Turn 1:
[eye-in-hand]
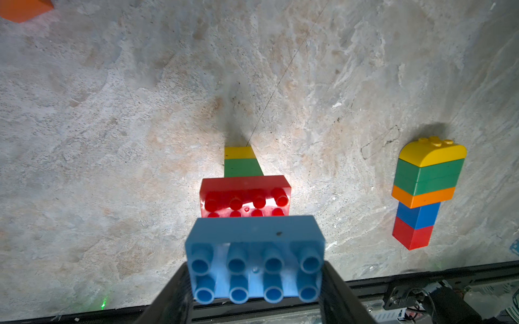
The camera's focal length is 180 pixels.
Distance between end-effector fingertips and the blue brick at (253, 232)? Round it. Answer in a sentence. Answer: The blue brick at (253, 232) lies roughly 1 in from the fingertips.
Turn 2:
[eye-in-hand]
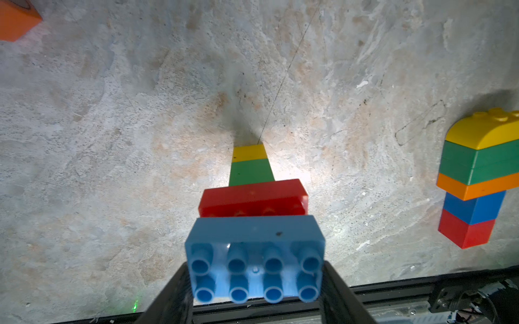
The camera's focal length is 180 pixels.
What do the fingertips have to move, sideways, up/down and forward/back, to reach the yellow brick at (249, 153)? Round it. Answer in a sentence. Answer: The TCP reaches the yellow brick at (249, 153) after a tool-frame translation of 0 in to the left, 1 in up and 4 in forward.
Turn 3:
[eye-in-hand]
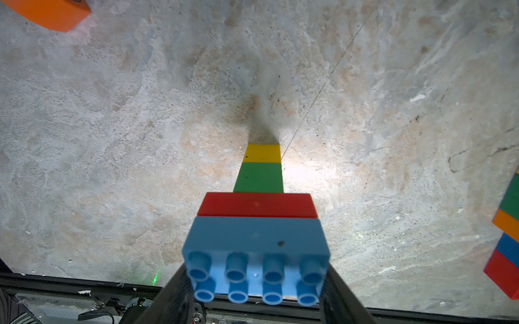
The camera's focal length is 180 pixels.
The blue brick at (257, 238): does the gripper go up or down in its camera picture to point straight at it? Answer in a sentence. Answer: For pointing at the blue brick at (257, 238), the required shift in the wrist image is up.
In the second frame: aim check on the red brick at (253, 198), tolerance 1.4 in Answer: yes
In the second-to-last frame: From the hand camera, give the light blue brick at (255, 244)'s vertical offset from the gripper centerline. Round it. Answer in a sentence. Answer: For the arm to point straight at the light blue brick at (255, 244), its up/down shift in the gripper's own frame is 1 in up.
